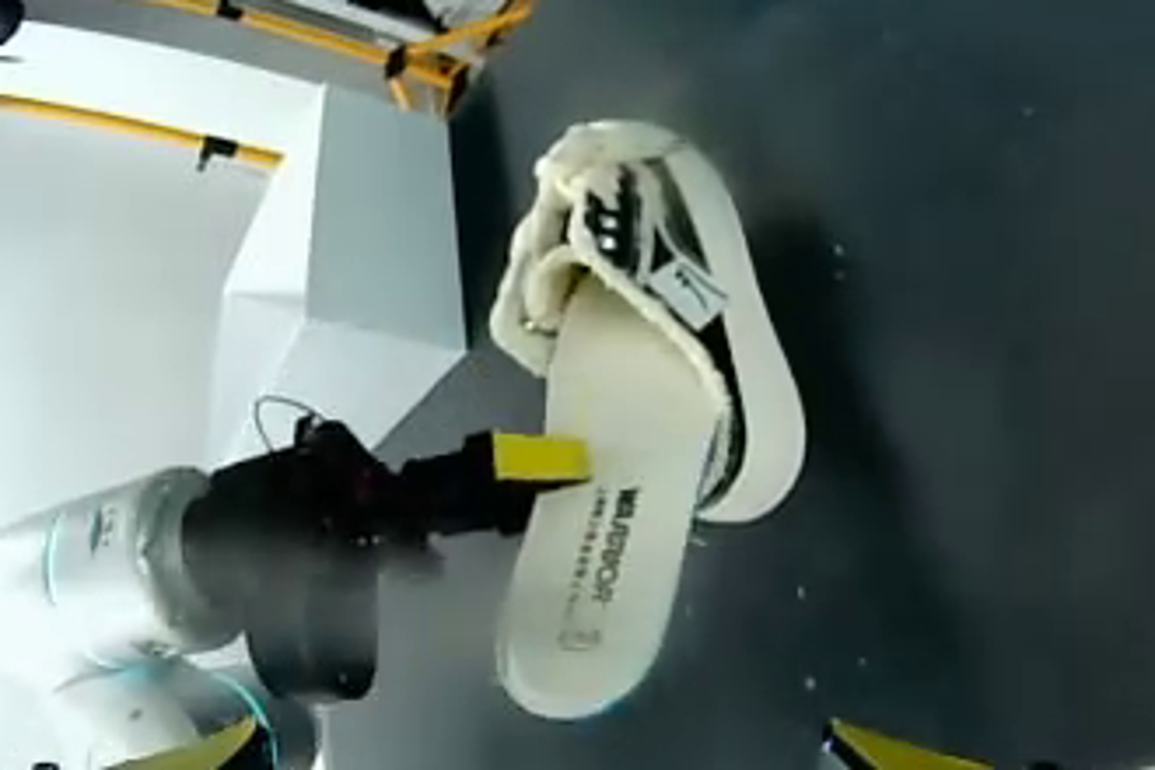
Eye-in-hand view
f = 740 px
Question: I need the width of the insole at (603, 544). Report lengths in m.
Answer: Probably around 0.061 m.

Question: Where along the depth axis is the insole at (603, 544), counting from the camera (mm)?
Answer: Roughly 292 mm.

